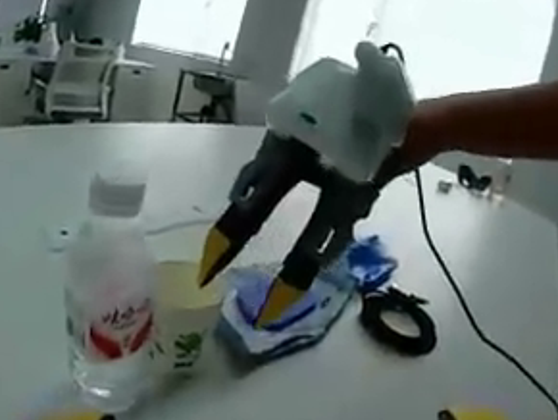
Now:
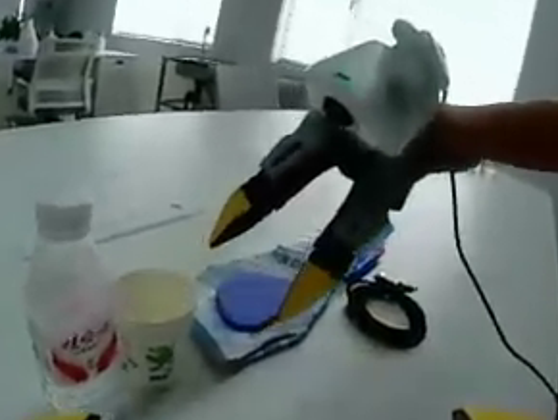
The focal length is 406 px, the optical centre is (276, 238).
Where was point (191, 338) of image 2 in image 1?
[216, 331]
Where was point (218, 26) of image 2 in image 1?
[237, 42]
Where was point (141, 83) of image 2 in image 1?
[158, 94]
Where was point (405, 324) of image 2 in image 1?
[415, 333]
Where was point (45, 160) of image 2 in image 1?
[67, 158]
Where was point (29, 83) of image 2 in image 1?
[47, 85]
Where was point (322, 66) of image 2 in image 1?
moved
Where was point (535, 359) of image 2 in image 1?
[538, 375]
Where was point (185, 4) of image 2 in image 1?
[205, 18]
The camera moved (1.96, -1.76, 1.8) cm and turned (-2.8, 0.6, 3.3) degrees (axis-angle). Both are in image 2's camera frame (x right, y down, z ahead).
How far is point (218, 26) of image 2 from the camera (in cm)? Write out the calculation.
In image 1: (237, 42)
Lens distortion: too large to triangulate
Estimated depth: about 307.2 cm
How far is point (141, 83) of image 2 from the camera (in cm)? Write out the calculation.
In image 1: (158, 94)
Lens distortion: too large to triangulate
Estimated depth: about 332.3 cm
